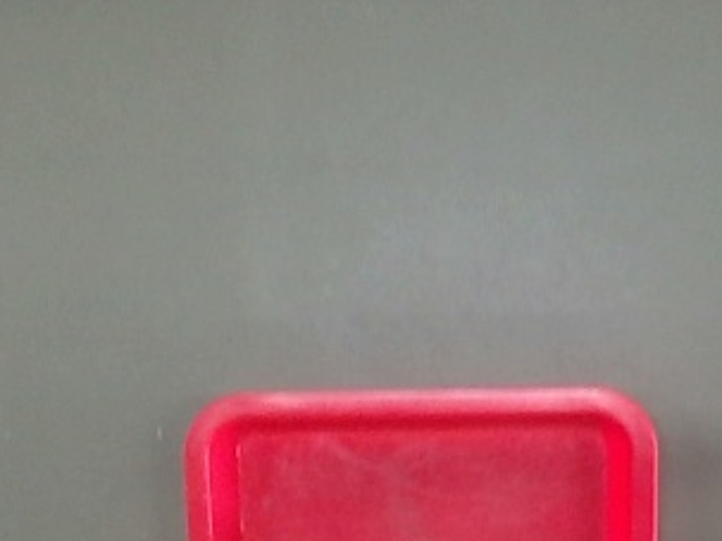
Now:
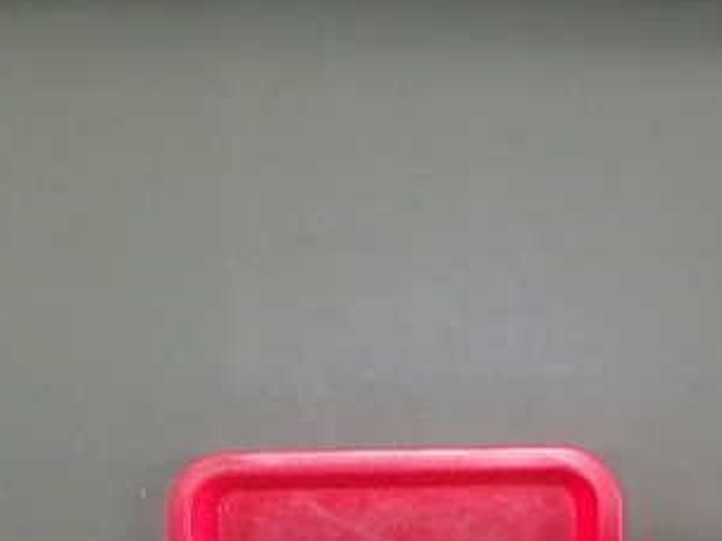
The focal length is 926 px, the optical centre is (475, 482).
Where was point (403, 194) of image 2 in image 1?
[428, 114]
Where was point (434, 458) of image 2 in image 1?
[461, 399]
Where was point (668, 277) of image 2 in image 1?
[712, 204]
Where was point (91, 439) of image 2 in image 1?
[105, 378]
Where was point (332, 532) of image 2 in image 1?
[355, 475]
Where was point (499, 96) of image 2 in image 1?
[531, 4]
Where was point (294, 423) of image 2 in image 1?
[314, 361]
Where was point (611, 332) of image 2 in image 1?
[649, 264]
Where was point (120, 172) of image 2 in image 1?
[126, 92]
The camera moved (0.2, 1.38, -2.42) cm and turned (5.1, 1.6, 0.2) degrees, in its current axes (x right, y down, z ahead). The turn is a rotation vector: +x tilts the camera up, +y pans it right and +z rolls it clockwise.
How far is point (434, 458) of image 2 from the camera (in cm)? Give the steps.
In image 1: (461, 399)
Lens distortion: small
With the camera's turn undone = (461, 399) rotated by (-5.1, -1.6, -0.2) degrees = (435, 482)
Parallax in y = 482 - 458 = 24 px
Pixels from centre = 482 - 482 = 0 px
Depth = (focal length * move down - pixels from centre * move ahead) / parallax = (926 * 1.38 - 0 * (-2.42)) / 24 = (1277.88 - 0) / 24 = 1277.88 / 24 = 53.2 cm
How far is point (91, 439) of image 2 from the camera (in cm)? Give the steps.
In image 1: (105, 378)
Lens distortion: small
With the camera's turn undone = (105, 378) rotated by (-5.1, -1.6, -0.2) degrees = (77, 461)
Parallax in y = 461 - 439 = 22 px
Pixels from centre = 461 - 482 = -21 px
Depth = (focal length * move down - pixels from centre * move ahead) / parallax = (926 * 1.38 - (-21) * (-2.42)) / 22 = (1277.88 - 50.82) / 22 = 1227.06 / 22 = 55.8 cm
